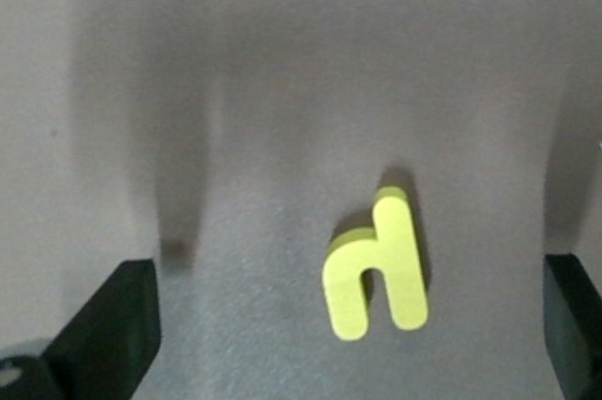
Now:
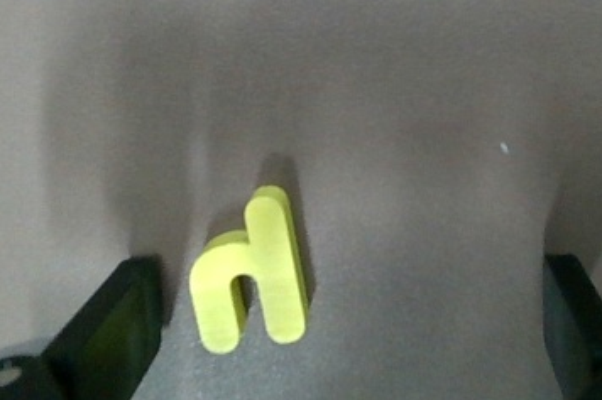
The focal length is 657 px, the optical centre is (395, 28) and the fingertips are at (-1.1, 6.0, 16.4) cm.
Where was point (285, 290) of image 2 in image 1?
[408, 282]
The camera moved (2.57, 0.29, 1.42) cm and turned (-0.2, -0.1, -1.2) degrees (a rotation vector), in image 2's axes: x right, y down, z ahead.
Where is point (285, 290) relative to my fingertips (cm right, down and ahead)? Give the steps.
In image 1: (408, 282)
Lens distortion: small
With the camera's turn undone = (408, 282) rotated by (0.2, 0.1, 1.2) degrees = (404, 280)
Parallax in x = 404 - 285 = 119 px
Pixels from centre = 404 - 395 = 9 px
Depth = (focal length * move right - pixels from centre * move ahead) / parallax = (657 * 2.57 - 9 * 1.42) / 119 = (1688.49 - 12.78) / 119 = 1675.71 / 119 = 14.1 cm
Right of the camera = (x - centre x) * depth / focal length = (285 - 395) * 14.1 / 657 = -2.4 cm
Down from the camera = (y - centre y) * depth / focal length = (290 - 28) * 14.1 / 657 = 5.6 cm
From the fingertips = (right, down, depth) - fingertips = (-2.4, 5.6, 14.1) - (-1.1, 6.0, 16.4) = (-1.3, -0.4, -2.3) cm
Between the fingers? yes
